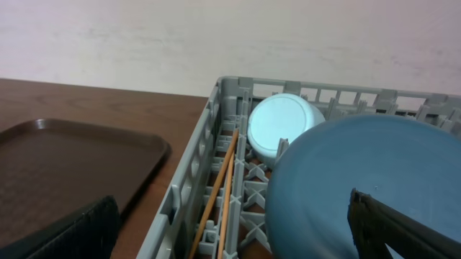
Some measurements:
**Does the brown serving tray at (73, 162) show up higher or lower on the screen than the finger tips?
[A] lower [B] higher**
B

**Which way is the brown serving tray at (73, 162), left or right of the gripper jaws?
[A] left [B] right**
A

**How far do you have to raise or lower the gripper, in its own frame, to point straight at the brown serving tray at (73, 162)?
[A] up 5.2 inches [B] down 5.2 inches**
B

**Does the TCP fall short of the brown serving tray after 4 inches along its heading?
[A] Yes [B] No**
A

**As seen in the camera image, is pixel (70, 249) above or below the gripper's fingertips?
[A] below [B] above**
A

